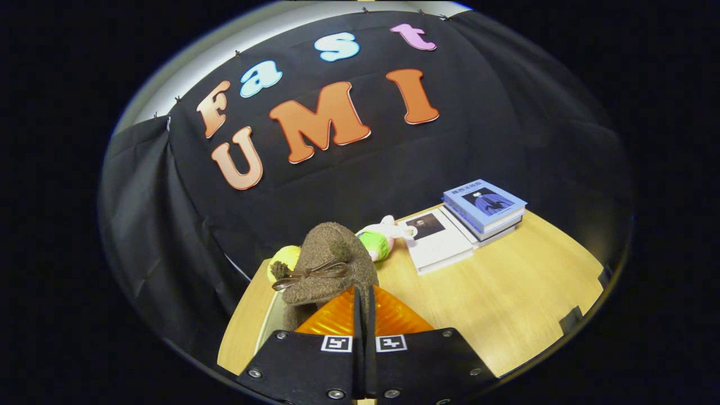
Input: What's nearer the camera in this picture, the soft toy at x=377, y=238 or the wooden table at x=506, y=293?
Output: the wooden table
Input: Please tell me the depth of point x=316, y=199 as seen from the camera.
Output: 0.795 meters
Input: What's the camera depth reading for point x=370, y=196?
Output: 0.796 meters
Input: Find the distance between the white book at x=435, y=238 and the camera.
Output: 0.509 meters
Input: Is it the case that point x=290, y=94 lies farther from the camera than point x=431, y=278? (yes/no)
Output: yes
